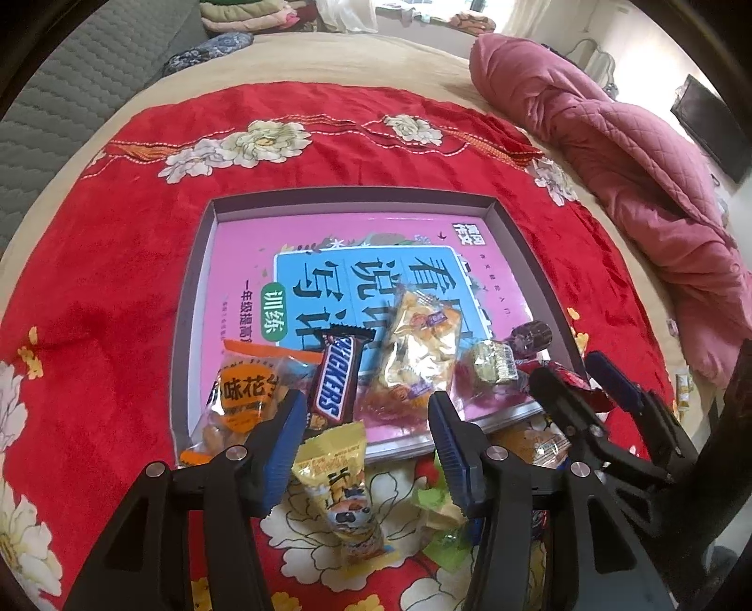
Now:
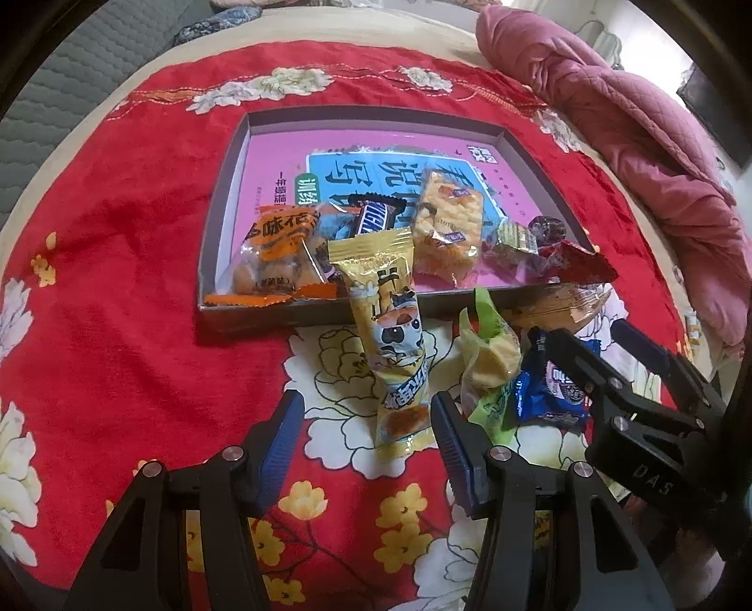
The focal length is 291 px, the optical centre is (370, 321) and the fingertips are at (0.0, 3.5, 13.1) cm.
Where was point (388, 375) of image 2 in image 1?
[345, 537]
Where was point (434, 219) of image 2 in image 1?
[402, 363]
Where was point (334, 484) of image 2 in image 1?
[307, 594]
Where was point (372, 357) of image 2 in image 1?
[331, 526]
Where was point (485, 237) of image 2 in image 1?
[461, 355]
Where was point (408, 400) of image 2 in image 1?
[363, 552]
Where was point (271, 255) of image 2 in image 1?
[233, 424]
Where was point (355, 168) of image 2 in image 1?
[325, 274]
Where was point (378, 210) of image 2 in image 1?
[342, 355]
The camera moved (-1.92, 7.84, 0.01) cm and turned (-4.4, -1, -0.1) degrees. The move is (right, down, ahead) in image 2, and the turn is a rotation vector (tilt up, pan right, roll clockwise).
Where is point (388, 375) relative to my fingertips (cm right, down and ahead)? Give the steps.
Same point in image 1: (345, 537)
Lens distortion: too large to triangulate
Depth ≈ 12.8 cm
Right of the camera = (x - centre x) × depth / focal length = (388 - 370) × 12.8 / 291 = 0.8 cm
Down from the camera = (y - centre y) × depth / focal length = (375 - 321) × 12.8 / 291 = 2.4 cm
From the fingertips = (right, down, depth) - fingertips = (0.8, 2.4, 12.8) - (0.0, 3.5, 13.1) = (0.8, -1.1, -0.3) cm
Between the fingers? maybe
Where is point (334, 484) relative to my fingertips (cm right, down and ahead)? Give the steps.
Same point in image 1: (307, 594)
Lens distortion: too large to triangulate
Depth ≈ 12.9 cm
Right of the camera ≈ -1.8 cm
Down from the camera ≈ 8.2 cm
From the fingertips = (right, down, depth) - fingertips = (-1.8, 8.2, 12.9) - (0.0, 3.5, 13.1) = (-1.8, 4.7, -0.2) cm
Between the fingers? no
